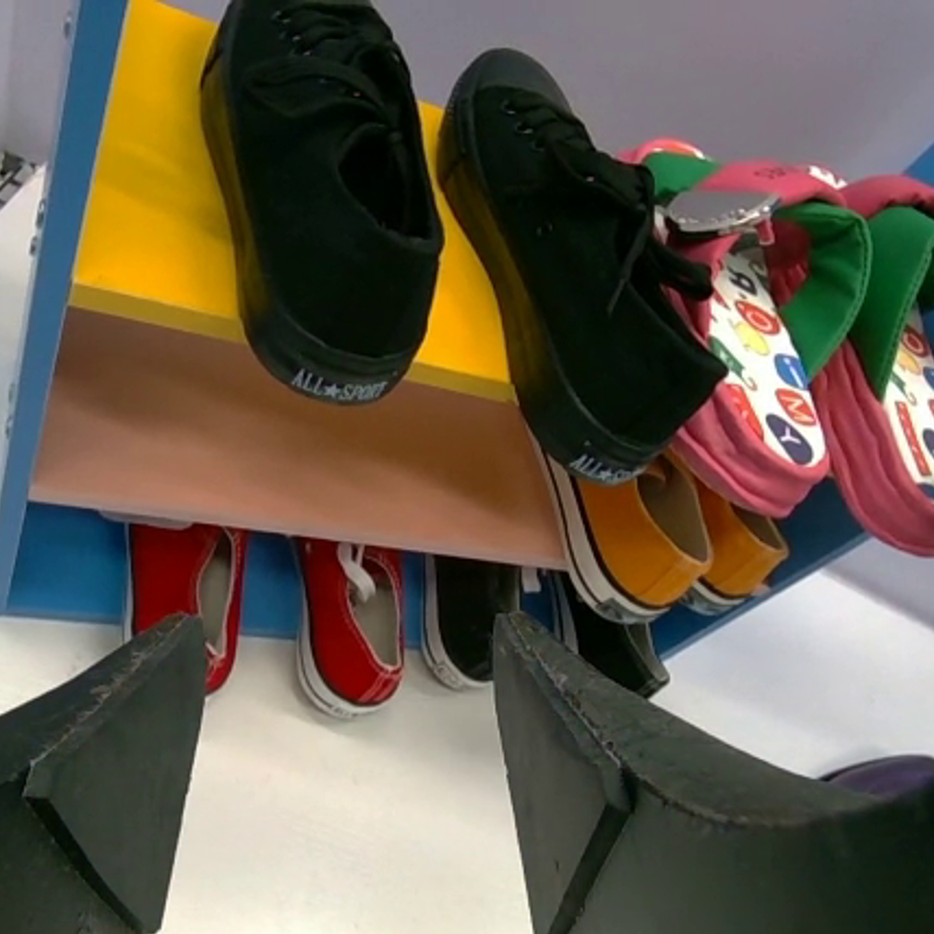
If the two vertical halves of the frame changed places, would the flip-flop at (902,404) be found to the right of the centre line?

No.

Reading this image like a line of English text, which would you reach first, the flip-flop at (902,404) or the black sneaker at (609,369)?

The black sneaker.

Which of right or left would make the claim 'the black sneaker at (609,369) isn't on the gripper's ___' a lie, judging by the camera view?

Right.

